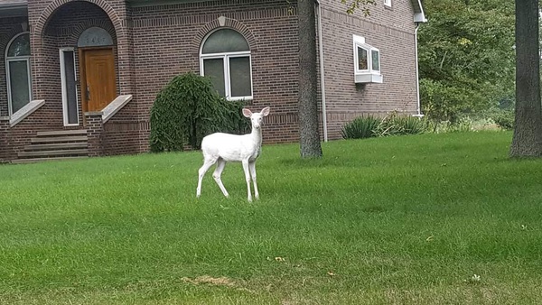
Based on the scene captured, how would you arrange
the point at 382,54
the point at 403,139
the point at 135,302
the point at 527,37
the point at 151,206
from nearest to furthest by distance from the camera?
the point at 135,302, the point at 151,206, the point at 527,37, the point at 403,139, the point at 382,54

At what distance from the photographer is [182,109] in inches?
717

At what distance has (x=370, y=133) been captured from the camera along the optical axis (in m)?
21.4

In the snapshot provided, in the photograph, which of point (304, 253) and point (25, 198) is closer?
point (304, 253)

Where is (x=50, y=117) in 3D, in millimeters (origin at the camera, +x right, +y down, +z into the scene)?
(-6316, -995, 21672)

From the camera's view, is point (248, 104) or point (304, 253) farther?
point (248, 104)

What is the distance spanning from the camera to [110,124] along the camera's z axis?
2008 cm

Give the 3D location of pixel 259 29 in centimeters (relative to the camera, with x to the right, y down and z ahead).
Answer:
(-30, -331, 2036)

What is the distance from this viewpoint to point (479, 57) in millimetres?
36594

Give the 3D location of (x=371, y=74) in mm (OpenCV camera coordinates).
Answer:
(3096, -2402, 23297)

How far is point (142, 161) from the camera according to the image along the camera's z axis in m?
15.6

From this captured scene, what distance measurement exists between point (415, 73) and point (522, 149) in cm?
1761

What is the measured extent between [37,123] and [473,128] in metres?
14.2

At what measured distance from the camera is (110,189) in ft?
35.0

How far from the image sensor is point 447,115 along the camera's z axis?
3856 centimetres

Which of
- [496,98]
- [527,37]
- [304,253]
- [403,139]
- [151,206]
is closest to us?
[304,253]

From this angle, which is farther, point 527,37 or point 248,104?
point 248,104

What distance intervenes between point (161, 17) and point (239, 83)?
112 inches

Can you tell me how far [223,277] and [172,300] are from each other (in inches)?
24.6

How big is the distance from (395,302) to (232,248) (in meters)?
1.95

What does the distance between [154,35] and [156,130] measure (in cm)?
368

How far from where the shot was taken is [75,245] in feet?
22.5

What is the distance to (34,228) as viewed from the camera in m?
7.84
